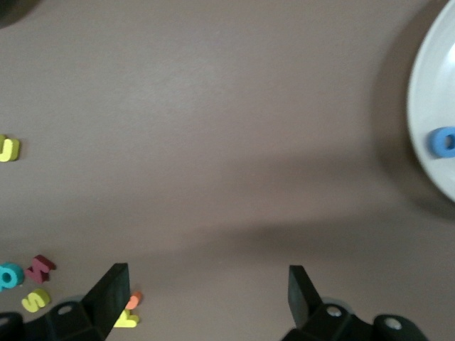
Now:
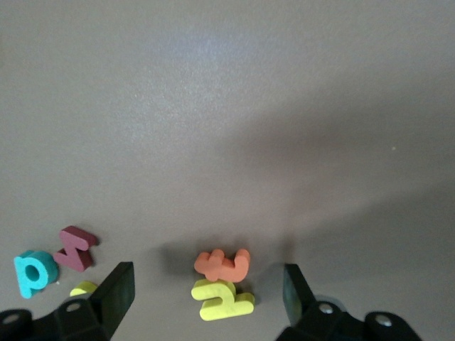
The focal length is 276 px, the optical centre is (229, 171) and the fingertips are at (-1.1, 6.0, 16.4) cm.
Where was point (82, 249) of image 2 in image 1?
[44, 271]
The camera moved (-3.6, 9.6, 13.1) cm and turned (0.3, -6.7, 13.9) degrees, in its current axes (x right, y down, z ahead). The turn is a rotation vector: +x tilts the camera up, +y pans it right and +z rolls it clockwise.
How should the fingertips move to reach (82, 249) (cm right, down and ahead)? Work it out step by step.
Match in image 1: (44, 271)
Lens distortion: small
Corrected for the turn = (44, 271) rotated by (-0.3, 6.7, -13.9) degrees = (114, 302)
Disparity in y = 302 - 249 = 53 px
Pixels from centre = 302 - 171 = 131 px
Depth = (focal length * move down - pixels from centre * move ahead) / disparity = (276 * 9.6 - 131 * 13.1) / 53 = (2649.6 - 1716.1) / 53 = 933.5 / 53 = 17.6 cm
Right of the camera = (x - centre x) * depth / focal length = (82 - 229) * 17.6 / 276 = -9.4 cm
Down from the camera = (y - centre y) * depth / focal length = (249 - 171) * 17.6 / 276 = 5.0 cm
From the fingertips = (right, down, depth) - fingertips = (-9.4, 5.0, 17.6) - (-1.1, 6.0, 16.4) = (-8.3, -1.0, 1.2) cm
Between the fingers? no
